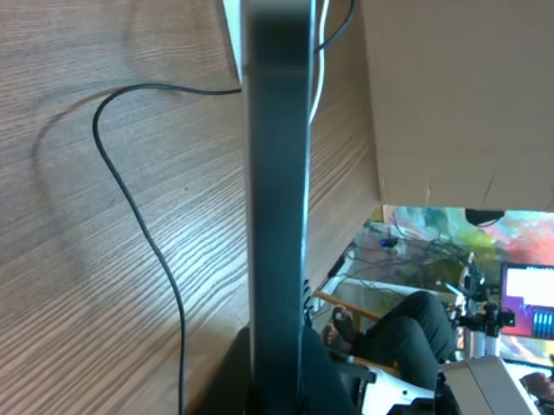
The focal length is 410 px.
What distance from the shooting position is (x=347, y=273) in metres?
2.64

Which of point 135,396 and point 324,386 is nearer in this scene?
point 324,386

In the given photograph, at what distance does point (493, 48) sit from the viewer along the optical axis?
0.67 metres

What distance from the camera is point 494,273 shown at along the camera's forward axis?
7.198ft

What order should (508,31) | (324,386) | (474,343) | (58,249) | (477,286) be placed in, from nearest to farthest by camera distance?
(324,386)
(58,249)
(508,31)
(474,343)
(477,286)

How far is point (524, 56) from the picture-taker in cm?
65.5

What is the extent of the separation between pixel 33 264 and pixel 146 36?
223 millimetres

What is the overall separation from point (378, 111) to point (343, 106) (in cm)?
13.4

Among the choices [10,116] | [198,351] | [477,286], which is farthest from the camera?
[477,286]

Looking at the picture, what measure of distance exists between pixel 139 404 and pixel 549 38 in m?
0.76

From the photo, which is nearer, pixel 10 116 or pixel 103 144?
pixel 10 116

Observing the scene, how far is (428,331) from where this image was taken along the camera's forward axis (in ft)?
5.31

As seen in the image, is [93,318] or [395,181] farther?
[395,181]

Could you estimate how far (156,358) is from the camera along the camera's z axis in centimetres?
42.0

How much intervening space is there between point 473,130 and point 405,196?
0.20m

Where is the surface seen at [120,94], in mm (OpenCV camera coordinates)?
(-139, -100, 359)

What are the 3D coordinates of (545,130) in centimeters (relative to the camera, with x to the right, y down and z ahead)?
(46.2, -13.2, 68.8)

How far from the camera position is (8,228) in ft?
0.96

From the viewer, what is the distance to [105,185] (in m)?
0.35

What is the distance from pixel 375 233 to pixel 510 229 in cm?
76.8

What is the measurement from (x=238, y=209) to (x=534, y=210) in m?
0.59

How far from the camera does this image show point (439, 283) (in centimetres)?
210.0

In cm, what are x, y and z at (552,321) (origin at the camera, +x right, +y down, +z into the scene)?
(142.8, 59.4, 208.2)
